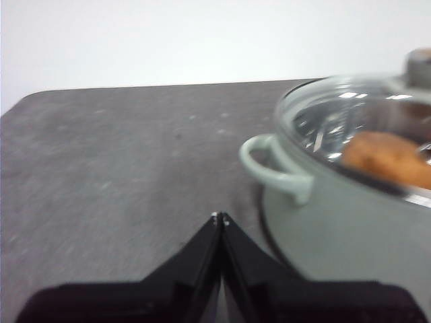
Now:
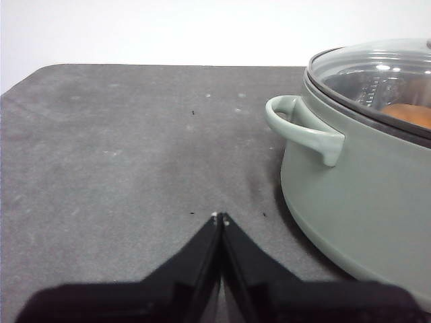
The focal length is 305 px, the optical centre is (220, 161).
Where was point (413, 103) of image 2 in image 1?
[381, 127]
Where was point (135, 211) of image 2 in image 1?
[127, 245]
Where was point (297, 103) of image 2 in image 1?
[270, 144]
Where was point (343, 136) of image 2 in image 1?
[311, 177]
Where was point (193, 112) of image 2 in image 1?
[178, 136]
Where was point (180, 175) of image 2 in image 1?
[169, 205]
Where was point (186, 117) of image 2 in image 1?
[171, 142]
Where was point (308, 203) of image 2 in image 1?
[287, 232]
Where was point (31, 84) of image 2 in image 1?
[17, 115]
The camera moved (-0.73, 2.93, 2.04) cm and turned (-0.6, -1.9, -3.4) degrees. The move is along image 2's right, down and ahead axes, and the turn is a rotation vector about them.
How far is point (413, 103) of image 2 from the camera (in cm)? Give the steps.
Same point in image 1: (381, 127)
Lens distortion: small
Corrected for the turn = (381, 127) rotated by (0.6, 1.9, 3.4) degrees = (396, 133)
Parallax in y = 133 − 103 = 30 px
Pixels from centre = 133 − 161 = -28 px
Depth = (focal length × move down − pixels from centre × move ahead) / parallax = (305 × 2.93 − (-28) × 2.04) / 30 = (893.65 − (-57.12)) / 30 = 950.77 / 30 = 31.7 cm
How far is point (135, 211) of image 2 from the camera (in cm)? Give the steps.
Same point in image 1: (127, 245)
Lens distortion: small
Corrected for the turn = (127, 245) rotated by (0.6, 1.9, 3.4) degrees = (134, 235)
Parallax in y = 235 − 211 = 24 px
Pixels from centre = 235 − 161 = 74 px
Depth = (focal length × move down − pixels from centre × move ahead) / parallax = (305 × 2.93 − 74 × 2.04) / 24 = (893.65 − 150.96) / 24 = 742.69 / 24 = 30.9 cm
